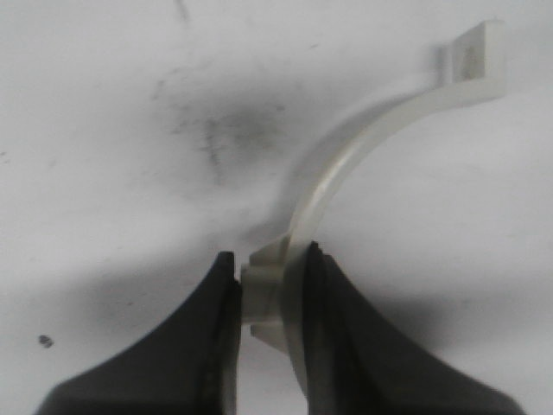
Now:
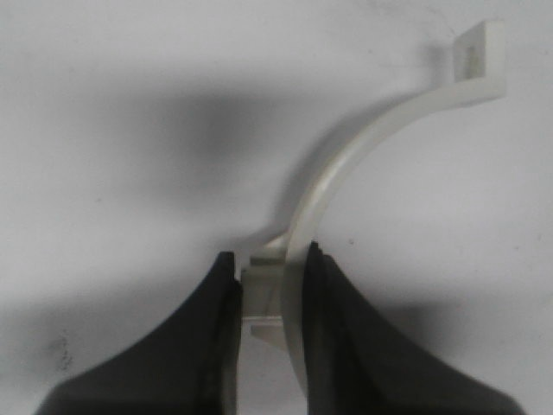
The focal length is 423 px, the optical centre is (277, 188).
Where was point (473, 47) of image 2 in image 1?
moved
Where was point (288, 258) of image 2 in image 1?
moved
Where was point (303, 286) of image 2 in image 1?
moved
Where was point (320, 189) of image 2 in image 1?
moved
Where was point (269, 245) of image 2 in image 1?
moved
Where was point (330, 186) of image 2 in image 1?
moved
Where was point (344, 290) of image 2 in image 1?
on the gripper
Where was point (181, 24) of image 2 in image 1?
out of view
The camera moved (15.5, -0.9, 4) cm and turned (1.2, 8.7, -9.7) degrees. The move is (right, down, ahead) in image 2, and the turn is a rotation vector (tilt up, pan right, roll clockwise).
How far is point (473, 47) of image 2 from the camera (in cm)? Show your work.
Match in image 1: it moved, so can't triangulate
Estimated depth ≈ 13.4 cm
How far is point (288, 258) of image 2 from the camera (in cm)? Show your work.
Match in image 1: it moved, so can't triangulate
Estimated depth ≈ 13.0 cm
